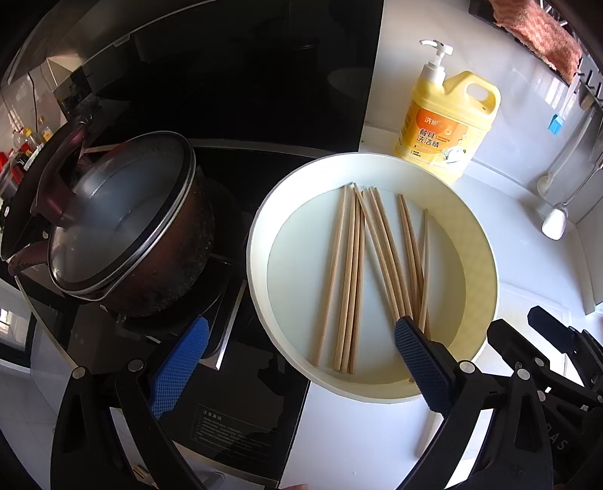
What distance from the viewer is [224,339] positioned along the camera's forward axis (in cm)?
24.5

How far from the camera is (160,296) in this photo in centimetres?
17.4

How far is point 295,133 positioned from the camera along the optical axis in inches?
14.42

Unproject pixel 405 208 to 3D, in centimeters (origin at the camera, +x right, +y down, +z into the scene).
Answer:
(14.6, -5.3, 30.2)

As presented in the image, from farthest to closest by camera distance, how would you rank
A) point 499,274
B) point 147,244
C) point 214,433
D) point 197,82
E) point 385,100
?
1. point 385,100
2. point 197,82
3. point 499,274
4. point 214,433
5. point 147,244

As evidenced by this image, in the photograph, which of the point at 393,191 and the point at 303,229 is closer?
the point at 303,229

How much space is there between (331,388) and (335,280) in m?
0.125

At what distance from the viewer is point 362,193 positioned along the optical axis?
0.312 meters

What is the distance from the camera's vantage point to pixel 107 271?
117mm

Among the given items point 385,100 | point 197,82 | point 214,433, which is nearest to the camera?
point 214,433

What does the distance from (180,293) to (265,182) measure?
22.5 centimetres

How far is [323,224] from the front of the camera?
0.291 metres

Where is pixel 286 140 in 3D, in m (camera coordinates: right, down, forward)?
(-0.027, -0.185, 0.383)

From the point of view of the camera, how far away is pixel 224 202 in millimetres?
283

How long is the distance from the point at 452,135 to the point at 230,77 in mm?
355

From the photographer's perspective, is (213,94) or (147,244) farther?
(213,94)

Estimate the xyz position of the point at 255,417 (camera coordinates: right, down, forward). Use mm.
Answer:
(-51, 192, 203)

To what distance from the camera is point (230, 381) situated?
0.224m

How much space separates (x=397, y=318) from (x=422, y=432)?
0.157 meters

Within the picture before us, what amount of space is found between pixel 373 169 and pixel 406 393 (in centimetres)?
27.1

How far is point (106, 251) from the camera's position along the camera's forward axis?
220 mm

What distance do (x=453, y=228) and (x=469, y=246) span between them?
0.035 m

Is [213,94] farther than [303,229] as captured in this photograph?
Yes
